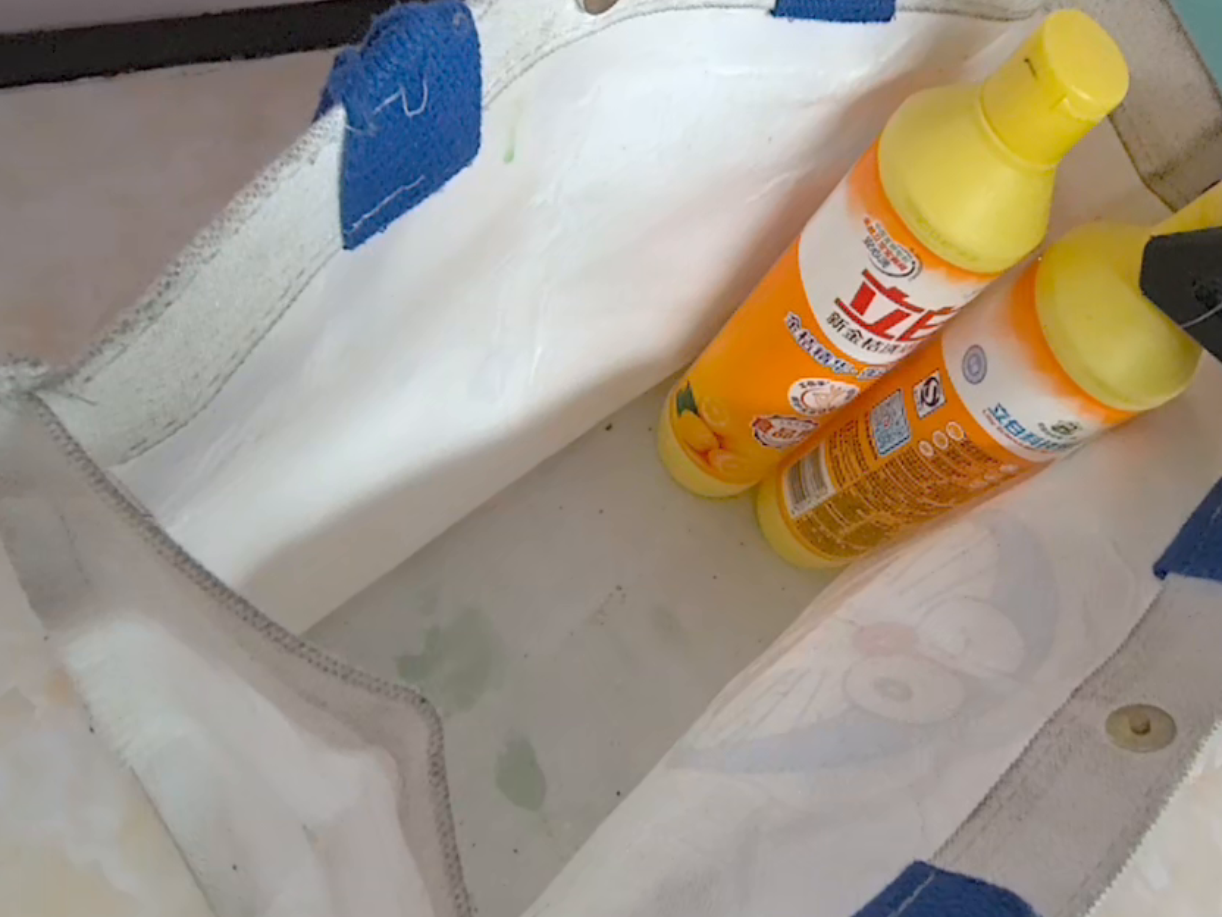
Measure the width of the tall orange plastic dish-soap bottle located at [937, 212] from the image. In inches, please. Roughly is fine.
2 in
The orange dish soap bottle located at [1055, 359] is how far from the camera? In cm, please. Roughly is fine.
29 cm
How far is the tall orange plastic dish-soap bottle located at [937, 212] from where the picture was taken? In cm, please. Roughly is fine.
27 cm
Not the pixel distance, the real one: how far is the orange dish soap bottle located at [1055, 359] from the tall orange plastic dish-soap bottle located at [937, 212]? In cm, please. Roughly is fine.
5 cm
